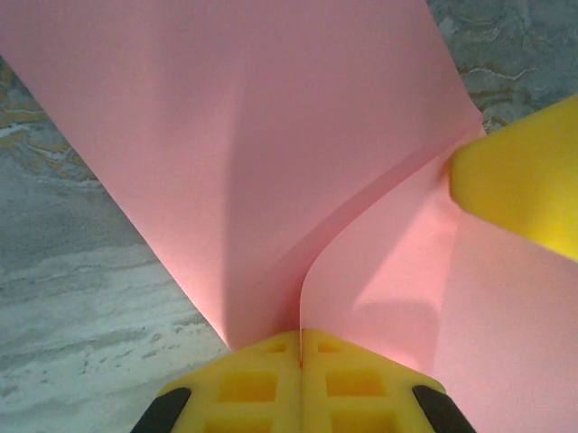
Estimate depth: the spot at pixel (x=297, y=66). (Unit: inches)
3.4 in
Depth to the spot at pixel (x=292, y=184), please. (Unit: inches)
3.5 in
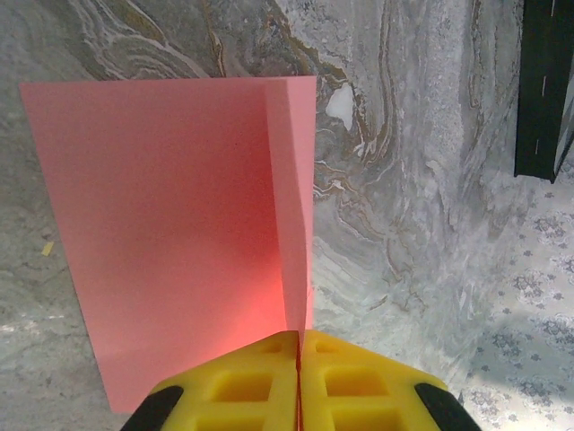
Estimate depth: the spot at pixel (x=508, y=16). (Unit: inches)
11.1 in
Depth to the spot at pixel (x=313, y=321), please. (Unit: inches)
7.5 in
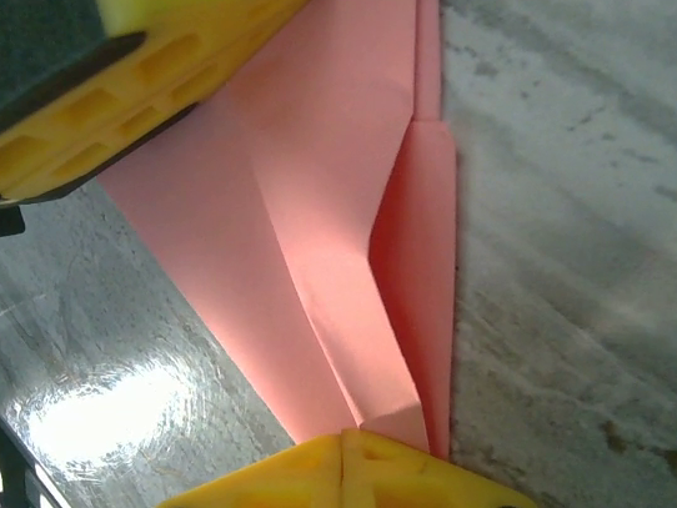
Estimate depth: the spot at pixel (x=310, y=194). (Unit: inches)
3.5 in
Depth to the spot at pixel (x=232, y=396), please. (Unit: inches)
4.7 in
